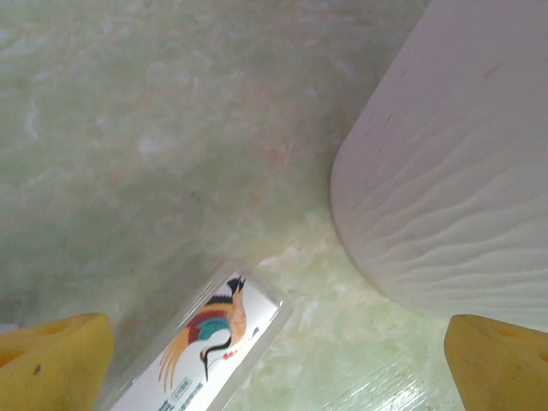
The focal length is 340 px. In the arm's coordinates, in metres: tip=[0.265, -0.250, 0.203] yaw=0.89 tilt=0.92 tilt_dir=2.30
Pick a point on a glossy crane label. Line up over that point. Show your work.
Glossy crane label: at (187, 376)
Going straight down, the gripper lands at: (235, 326)
Error right in the image: about -0.026 m
Error up in the image: about -0.028 m
Image right, in the arm's axes = (cos(yaw), sin(yaw)) = (cos(0.89), sin(0.89)) = (0.629, 0.777)
Image up, in the arm's axes = (-sin(yaw), cos(yaw)) = (-0.777, 0.629)
Move = error right * image right + error up * image up = -0.026 * (0.629, 0.777) + (-0.028) * (-0.777, 0.629) = (0.005, -0.038) m
Goal = tip + move = (0.265, -0.250) + (0.005, -0.038) = (0.270, -0.288) m
Length of the move = sqrt(0.005^2 + (-0.038)^2) = 0.038 m
Lined up before moving (within 0.02 m)? 0.038 >= 0.02, so no
